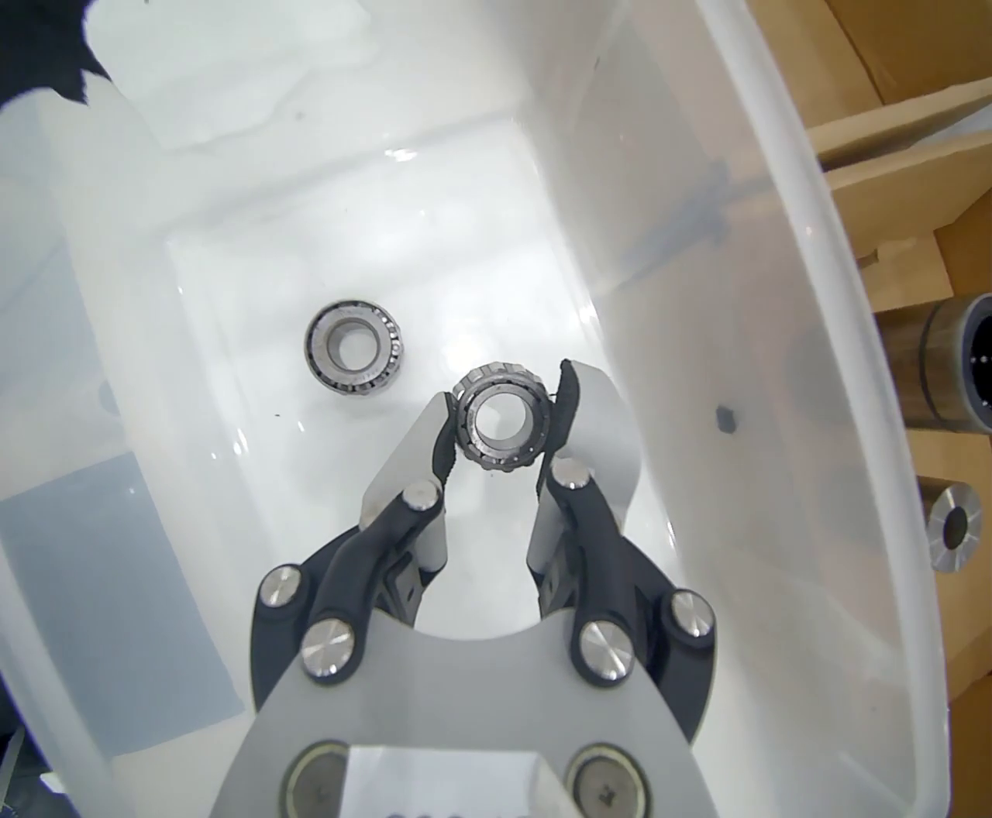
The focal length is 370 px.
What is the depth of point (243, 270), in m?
0.157
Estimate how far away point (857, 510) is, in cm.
8.3
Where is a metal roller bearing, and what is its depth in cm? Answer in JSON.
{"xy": [487, 382], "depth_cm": 12.0}
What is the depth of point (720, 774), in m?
0.173
